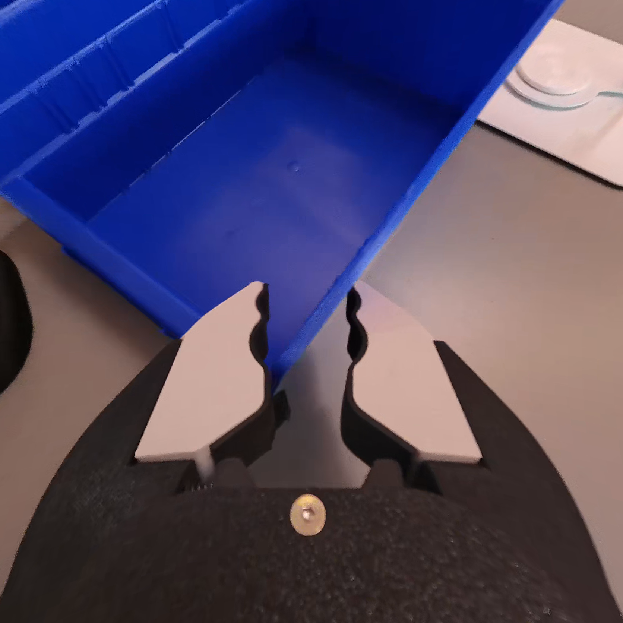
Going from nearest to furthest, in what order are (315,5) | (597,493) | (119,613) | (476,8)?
1. (119,613)
2. (597,493)
3. (476,8)
4. (315,5)

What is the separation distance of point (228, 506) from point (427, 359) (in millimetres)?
62

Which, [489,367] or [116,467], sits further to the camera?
[489,367]

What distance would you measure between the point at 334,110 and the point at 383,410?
10.64 inches

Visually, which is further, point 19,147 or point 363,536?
point 19,147

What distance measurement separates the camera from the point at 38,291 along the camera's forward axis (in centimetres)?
20.3

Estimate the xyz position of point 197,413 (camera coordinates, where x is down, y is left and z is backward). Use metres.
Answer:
(0.024, 0.027, -0.071)

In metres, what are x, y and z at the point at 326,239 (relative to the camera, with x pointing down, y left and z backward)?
(-0.052, -0.011, -0.216)

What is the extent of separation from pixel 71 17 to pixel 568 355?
1.134ft

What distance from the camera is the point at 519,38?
0.197 meters

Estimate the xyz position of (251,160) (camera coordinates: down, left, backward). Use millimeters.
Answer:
(-122, 49, -238)

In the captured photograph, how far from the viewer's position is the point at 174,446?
64mm

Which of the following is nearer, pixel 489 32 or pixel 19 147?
pixel 19 147

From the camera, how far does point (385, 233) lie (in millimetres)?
107

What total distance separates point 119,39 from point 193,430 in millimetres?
238

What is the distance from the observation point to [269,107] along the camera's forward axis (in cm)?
25.6

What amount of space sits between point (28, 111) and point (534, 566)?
0.883 feet

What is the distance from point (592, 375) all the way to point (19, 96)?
365mm

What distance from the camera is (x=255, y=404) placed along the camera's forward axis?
0.240ft

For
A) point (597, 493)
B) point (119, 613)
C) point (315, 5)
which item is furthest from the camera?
point (315, 5)

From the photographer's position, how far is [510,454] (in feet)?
0.208

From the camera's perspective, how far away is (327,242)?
21.6 cm

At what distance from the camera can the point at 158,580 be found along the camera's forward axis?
43mm
